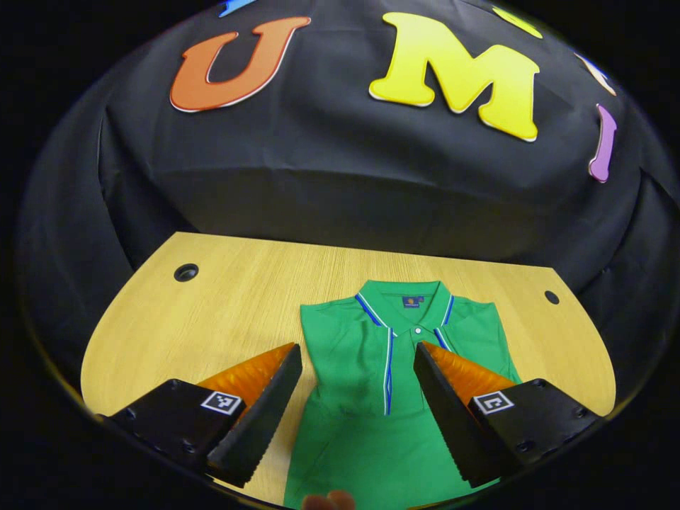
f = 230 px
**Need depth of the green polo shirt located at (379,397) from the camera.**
Around 8.3 inches

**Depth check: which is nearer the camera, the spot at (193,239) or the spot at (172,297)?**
The spot at (172,297)

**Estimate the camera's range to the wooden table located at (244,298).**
Around 13.2 inches

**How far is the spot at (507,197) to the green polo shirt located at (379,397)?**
Around 18.1 inches

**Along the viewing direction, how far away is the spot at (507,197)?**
Around 13.9 inches

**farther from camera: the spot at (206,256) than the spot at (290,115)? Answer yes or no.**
Yes

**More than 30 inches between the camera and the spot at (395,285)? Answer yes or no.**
No

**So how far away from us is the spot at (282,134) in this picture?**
Around 13.4 inches

